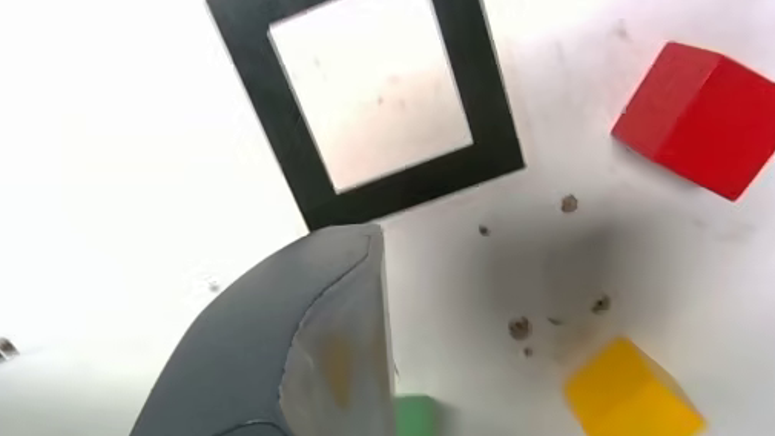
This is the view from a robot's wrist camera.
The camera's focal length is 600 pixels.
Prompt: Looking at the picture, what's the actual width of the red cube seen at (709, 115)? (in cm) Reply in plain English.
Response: The span of the red cube seen at (709, 115) from edge to edge is 5 centimetres.

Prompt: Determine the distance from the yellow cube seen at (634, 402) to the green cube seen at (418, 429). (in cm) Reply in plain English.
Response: The yellow cube seen at (634, 402) and the green cube seen at (418, 429) sit about 10 centimetres from each other.

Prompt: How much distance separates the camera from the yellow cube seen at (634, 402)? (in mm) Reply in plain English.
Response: The yellow cube seen at (634, 402) is at a depth of 268 millimetres.

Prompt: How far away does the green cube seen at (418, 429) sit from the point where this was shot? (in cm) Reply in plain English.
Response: Looking through the camera, the green cube seen at (418, 429) is about 29 centimetres away.

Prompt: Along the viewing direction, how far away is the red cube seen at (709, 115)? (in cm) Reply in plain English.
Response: The red cube seen at (709, 115) appears at a camera distance of 20 centimetres.

